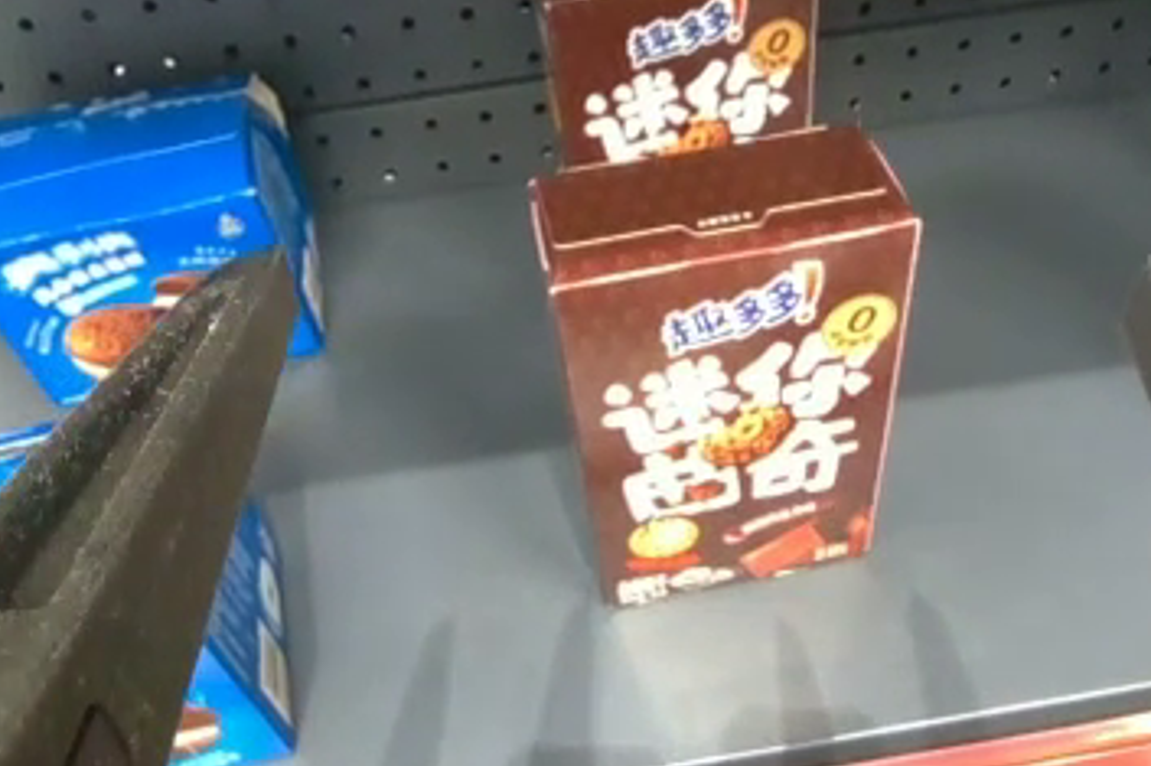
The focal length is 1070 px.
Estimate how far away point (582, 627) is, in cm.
35.3
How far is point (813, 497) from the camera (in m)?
0.341
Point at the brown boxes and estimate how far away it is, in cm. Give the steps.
Pixel: (725, 353)
Edge pixels: (568, 393), (905, 332)
Apparent span = sqrt((905 - 568)^2 + (393 - 332)^2) = 342 px
Actual span ≈ 9.6 cm
Distance from the camera = focal length * actual span / apparent span = 1070 * 9.6 / 342 = 30.0 cm
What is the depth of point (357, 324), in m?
0.453
